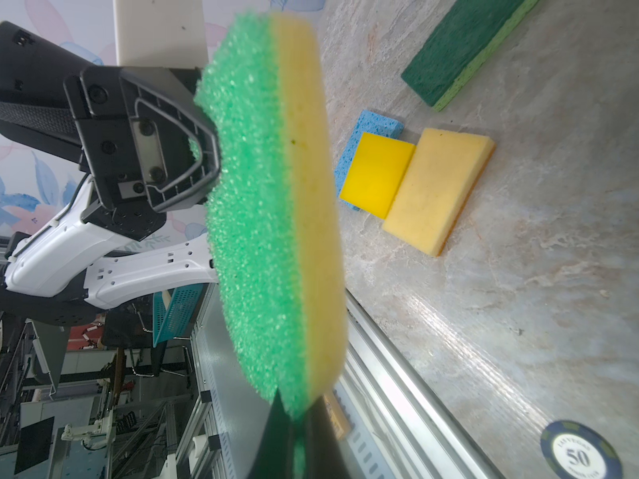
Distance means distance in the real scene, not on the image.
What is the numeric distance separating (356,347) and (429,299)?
0.394ft

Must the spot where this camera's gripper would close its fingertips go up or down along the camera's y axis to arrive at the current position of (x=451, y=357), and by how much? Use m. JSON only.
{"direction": "down", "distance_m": 0.059}

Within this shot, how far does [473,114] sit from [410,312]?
210 millimetres

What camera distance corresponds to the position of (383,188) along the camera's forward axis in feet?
1.089

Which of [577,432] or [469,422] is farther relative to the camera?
[469,422]

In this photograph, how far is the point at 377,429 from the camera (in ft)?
1.056

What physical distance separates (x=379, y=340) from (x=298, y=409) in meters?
0.288

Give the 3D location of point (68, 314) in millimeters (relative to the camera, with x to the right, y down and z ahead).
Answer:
(-355, 99, 352)

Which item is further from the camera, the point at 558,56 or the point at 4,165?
the point at 4,165

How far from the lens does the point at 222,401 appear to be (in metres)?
0.635

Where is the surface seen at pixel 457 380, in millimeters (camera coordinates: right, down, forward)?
(131, 127, 269)

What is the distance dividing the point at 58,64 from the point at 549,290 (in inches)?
15.23

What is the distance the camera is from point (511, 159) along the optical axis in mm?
262

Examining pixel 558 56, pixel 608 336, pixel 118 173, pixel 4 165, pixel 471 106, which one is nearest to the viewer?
pixel 118 173

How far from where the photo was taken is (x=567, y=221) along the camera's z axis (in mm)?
227

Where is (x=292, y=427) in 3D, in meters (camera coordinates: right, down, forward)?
(-0.007, 0.046, 0.070)

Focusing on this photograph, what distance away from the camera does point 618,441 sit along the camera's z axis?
19.4cm

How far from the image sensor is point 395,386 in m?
0.316

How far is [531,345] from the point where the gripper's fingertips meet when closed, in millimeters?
229

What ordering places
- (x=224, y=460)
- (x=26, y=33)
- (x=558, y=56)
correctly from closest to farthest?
(x=26, y=33), (x=558, y=56), (x=224, y=460)

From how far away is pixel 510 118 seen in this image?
0.268 metres

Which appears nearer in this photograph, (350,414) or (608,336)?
(608,336)

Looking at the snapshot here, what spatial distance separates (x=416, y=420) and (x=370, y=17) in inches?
20.85

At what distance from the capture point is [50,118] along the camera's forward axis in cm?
16.4

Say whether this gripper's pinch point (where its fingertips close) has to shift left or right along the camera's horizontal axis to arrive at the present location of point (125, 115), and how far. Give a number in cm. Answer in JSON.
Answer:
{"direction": "left", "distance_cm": 8.7}

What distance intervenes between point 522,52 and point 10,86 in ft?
1.322

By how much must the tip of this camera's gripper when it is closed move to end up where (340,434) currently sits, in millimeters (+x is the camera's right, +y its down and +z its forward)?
(35, 184, 254)
